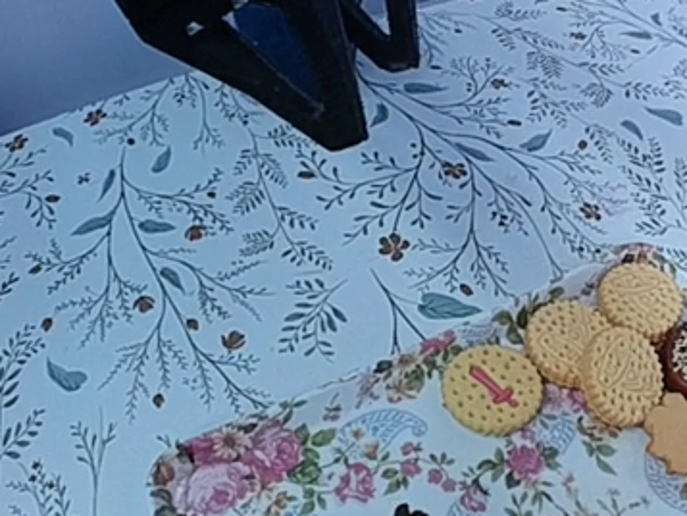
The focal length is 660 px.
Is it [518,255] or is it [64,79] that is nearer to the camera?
[518,255]

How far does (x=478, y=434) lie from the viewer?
11.43 inches

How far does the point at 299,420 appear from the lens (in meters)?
0.29

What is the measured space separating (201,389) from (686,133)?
375mm

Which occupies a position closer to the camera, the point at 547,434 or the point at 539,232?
the point at 547,434

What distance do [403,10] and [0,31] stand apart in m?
0.38

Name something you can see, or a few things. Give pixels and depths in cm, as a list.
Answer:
- cookies [636, 366]: 28.9 cm

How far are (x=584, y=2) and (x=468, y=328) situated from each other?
0.40 metres

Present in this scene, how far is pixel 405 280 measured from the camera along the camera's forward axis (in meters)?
0.35

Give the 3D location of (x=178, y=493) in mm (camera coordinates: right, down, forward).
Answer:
(-72, 106, 273)

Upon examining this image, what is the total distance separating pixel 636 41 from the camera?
514 millimetres

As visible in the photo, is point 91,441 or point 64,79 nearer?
point 91,441

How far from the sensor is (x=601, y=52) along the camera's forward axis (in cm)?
50.1

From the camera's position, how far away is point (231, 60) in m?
0.20

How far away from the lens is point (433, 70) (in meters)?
0.48

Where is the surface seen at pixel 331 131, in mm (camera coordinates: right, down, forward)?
(-4, -41, 211)

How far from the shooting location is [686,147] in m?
0.42

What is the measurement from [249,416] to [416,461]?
0.08 metres
